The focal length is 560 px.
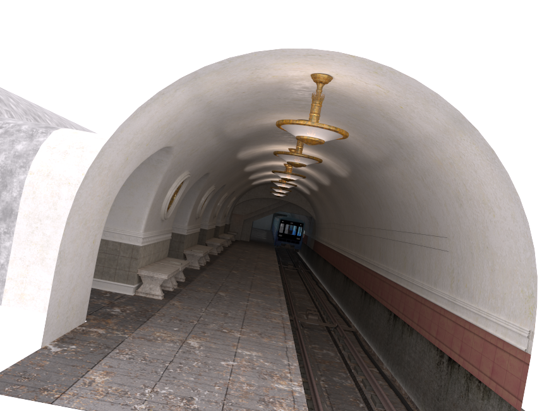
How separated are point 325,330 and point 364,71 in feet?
37.3

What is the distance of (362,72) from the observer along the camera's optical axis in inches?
281

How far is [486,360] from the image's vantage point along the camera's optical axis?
25.1 ft

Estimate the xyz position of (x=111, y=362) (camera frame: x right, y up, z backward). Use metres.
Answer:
(-1.89, -1.82, -6.40)

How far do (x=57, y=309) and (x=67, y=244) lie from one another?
2.71ft

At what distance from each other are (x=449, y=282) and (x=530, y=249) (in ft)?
10.1

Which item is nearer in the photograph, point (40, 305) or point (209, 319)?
point (40, 305)

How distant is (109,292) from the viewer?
10616mm

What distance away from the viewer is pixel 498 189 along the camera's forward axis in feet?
22.9

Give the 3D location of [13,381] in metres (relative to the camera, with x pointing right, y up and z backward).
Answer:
(-2.51, -1.69, -5.28)

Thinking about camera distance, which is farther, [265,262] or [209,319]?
[265,262]

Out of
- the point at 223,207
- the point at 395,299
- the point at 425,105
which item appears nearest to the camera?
the point at 425,105

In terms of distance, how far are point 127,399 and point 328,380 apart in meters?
6.94

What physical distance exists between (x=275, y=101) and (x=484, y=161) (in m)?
3.82

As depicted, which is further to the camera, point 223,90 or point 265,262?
point 265,262

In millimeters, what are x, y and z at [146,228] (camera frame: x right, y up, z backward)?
(-2543, -465, -11077)

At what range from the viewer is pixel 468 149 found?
717 cm

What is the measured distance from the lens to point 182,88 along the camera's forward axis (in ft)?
22.8

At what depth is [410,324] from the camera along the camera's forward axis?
11.5 m

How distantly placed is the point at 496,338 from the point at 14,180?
7140 mm

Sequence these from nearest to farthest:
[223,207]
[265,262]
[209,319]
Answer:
[209,319] → [265,262] → [223,207]

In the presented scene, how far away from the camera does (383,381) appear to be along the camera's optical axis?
11.9 meters

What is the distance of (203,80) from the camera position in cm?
706
